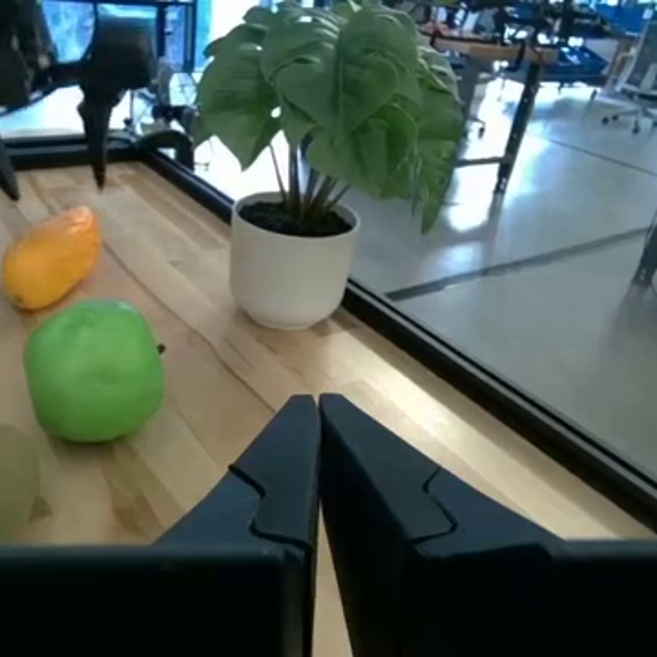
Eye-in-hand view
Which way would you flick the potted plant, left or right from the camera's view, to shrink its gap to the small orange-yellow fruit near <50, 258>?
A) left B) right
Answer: A)
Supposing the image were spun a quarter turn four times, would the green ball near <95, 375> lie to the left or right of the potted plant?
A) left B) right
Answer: A)
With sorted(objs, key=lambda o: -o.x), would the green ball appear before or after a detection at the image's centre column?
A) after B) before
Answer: A)
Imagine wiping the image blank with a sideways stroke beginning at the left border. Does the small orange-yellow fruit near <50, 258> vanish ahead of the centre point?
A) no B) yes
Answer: B)
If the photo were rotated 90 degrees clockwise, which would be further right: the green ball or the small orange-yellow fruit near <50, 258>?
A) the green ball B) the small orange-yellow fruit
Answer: B)
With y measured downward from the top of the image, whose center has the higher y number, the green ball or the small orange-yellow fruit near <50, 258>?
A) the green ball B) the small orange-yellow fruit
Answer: A)
